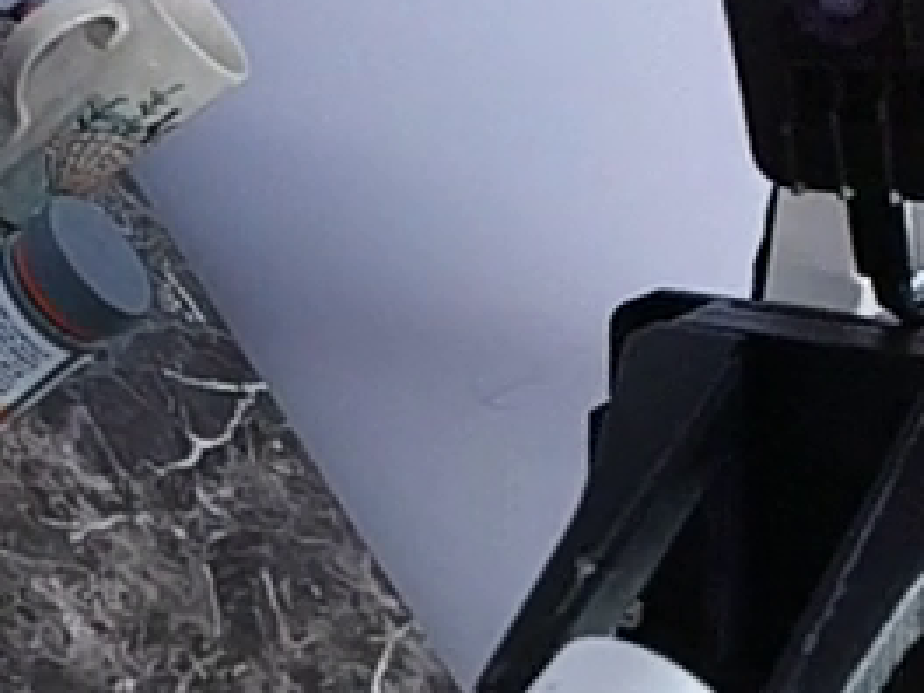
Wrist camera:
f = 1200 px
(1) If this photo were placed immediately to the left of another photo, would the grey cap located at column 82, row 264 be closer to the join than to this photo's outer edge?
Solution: no
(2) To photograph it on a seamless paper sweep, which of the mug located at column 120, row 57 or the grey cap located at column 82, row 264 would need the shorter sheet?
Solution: the grey cap
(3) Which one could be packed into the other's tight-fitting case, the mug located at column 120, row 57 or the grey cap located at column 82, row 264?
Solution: the grey cap
